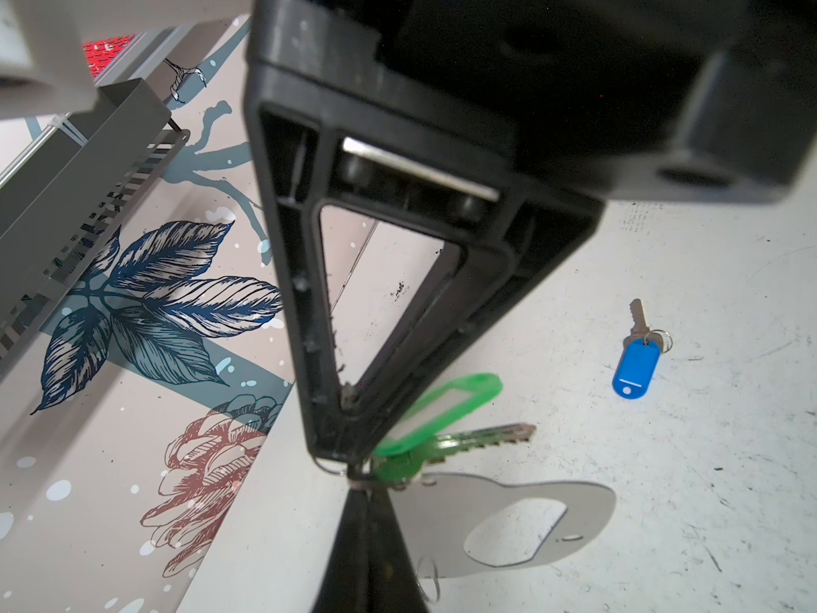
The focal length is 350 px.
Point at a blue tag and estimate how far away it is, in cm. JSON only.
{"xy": [636, 368], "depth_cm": 27.4}
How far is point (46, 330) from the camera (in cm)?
42.5
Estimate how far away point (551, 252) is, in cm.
6.5
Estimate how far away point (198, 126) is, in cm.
51.9
